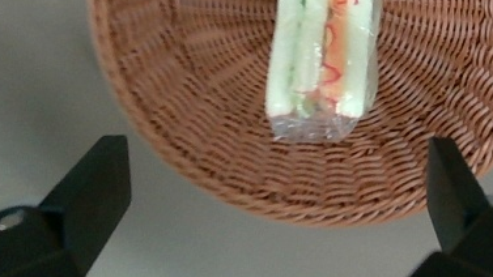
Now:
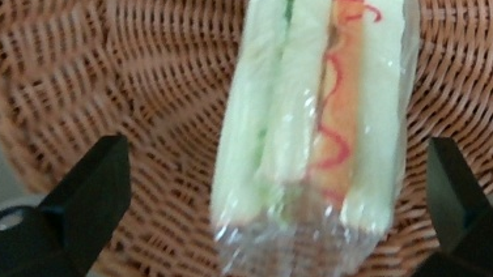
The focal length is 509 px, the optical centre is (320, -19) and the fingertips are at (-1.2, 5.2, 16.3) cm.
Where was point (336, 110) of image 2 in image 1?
[332, 54]
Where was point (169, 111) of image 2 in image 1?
[219, 69]
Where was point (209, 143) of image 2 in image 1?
[248, 90]
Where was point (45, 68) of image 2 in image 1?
[137, 41]
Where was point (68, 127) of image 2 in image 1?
[155, 81]
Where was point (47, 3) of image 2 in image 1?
out of view
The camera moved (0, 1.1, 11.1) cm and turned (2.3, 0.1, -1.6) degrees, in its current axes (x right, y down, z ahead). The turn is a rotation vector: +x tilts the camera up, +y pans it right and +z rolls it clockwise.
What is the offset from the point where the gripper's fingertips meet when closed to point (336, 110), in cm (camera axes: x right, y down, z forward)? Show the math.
In image 1: (332, 54)
Lens distortion: small
Corrected for the turn = (332, 54) rotated by (-2.3, -0.1, 1.6) degrees = (329, 75)
Disparity in y = 75 - 110 = -35 px
Pixels from centre = 75 - (-19) = 94 px
Depth = (focal length * move down - pixels from centre * move ahead) / disparity = (509 * 1.1 - 94 * 11.1) / (-35) = (559.9 - 1043.4) / (-35) = -483.5 / (-35) = 13.8 cm
Right of the camera = (x - centre x) * depth / focal length = (336 - 320) * 13.8 / 509 = 0.4 cm
Down from the camera = (y - centre y) * depth / focal length = (110 - (-19)) * 13.8 / 509 = 3.5 cm
From the fingertips = (right, down, depth) - fingertips = (0.4, 3.5, 13.8) - (-1.2, 5.2, 16.3) = (1.6, -1.7, -2.5) cm
If I closed now, would that point be between the fingertips? no
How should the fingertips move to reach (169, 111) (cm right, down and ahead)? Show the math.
In image 1: (219, 69)
Lens distortion: small
Corrected for the turn = (219, 69) rotated by (-2.3, -0.1, 1.6) degrees = (215, 87)
Disparity in x = 215 - 169 = 46 px
Pixels from centre = 215 - 320 = -105 px
Depth = (focal length * move right - pixels from centre * move ahead) / disparity = (509 * 0 - (-105) * 11.1) / 46 = (0 - (-1165.5)) / 46 = 1165.5 / 46 = 25.3 cm
Right of the camera = (x - centre x) * depth / focal length = (169 - 320) * 25.3 / 509 = -7.5 cm
Down from the camera = (y - centre y) * depth / focal length = (111 - (-19)) * 25.3 / 509 = 6.5 cm
From the fingertips = (right, down, depth) - fingertips = (-7.5, 6.5, 25.3) - (-1.2, 5.2, 16.3) = (-6.3, 1.3, 9.0) cm
If I closed now, would that point be between the fingertips? no
